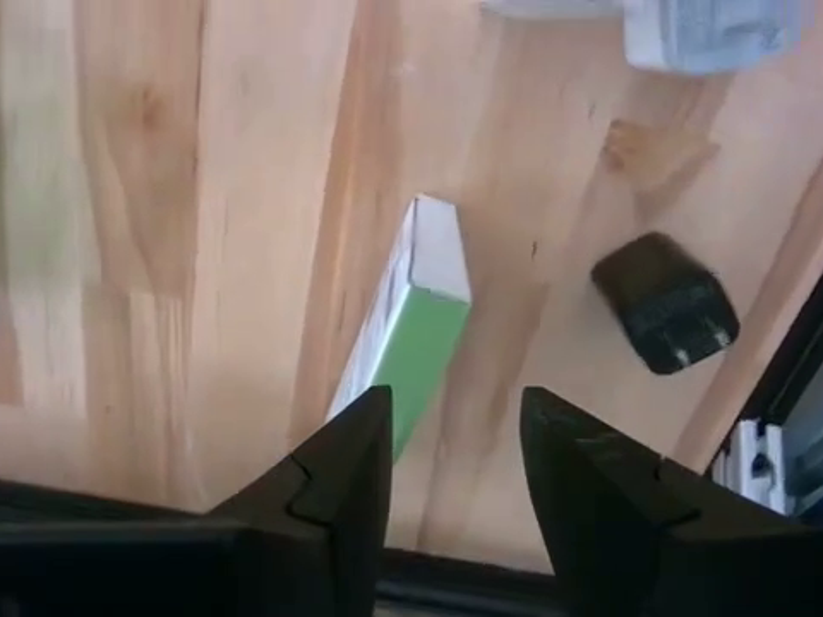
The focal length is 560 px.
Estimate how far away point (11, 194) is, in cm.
19.8
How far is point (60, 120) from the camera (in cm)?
18.6
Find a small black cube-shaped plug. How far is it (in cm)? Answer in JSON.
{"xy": [664, 300], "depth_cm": 16.6}
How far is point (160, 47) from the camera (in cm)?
17.6
